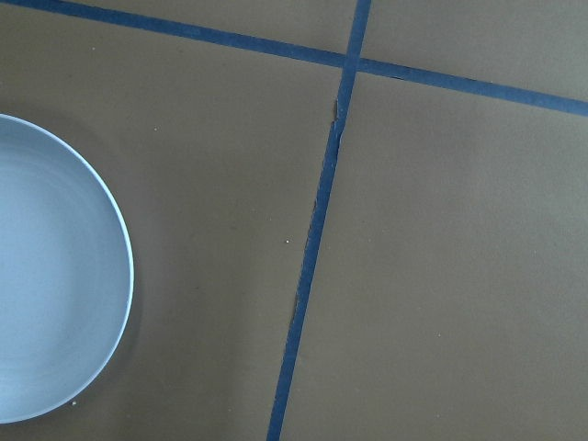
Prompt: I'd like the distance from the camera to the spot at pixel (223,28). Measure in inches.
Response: The spot at pixel (223,28) sits about 12.5 in away.

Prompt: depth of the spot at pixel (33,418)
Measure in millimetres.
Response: The spot at pixel (33,418) sits about 343 mm away.

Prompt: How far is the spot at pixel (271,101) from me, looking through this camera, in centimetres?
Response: The depth is 32.0 cm.

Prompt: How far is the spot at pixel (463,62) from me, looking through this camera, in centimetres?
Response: Roughly 31.3 cm from the viewpoint.

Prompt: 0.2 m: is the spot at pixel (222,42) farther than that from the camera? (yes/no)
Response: Yes.

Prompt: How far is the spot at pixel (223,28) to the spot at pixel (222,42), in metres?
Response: The distance is about 0.011 m.

